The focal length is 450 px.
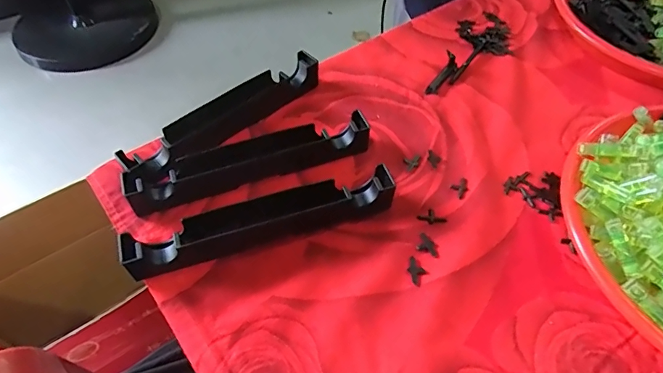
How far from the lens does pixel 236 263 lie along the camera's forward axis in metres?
0.327

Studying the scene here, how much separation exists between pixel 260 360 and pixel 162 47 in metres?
1.332

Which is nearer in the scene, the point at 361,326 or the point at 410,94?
the point at 361,326

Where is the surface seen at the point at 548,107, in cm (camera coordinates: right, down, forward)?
(20.6, -7.5, 42.9)

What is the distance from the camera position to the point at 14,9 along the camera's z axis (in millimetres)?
1535

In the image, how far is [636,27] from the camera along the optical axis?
477 millimetres

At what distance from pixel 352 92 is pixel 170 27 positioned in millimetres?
1260

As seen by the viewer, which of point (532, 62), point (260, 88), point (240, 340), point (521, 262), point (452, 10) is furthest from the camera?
point (452, 10)

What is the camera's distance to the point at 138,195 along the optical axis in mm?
337

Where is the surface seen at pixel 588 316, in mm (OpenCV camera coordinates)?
(173, 87, 303)

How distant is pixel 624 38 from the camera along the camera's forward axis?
1.514 ft

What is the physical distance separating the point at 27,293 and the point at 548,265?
727 millimetres

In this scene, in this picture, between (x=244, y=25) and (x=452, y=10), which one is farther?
(x=244, y=25)

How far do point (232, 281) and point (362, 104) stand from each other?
0.208m

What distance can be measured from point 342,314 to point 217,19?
1363mm

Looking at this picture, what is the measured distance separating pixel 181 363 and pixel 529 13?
514 mm

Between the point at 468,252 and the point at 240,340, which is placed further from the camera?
the point at 468,252

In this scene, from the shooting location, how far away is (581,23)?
475 millimetres

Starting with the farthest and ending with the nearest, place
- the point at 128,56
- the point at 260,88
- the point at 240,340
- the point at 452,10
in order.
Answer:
the point at 128,56 > the point at 452,10 > the point at 260,88 > the point at 240,340

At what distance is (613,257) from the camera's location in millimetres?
304

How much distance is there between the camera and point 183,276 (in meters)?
0.323

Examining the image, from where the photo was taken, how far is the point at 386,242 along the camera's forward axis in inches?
13.38

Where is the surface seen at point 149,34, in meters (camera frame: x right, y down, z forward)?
(-0.584, -0.488, 1.450)
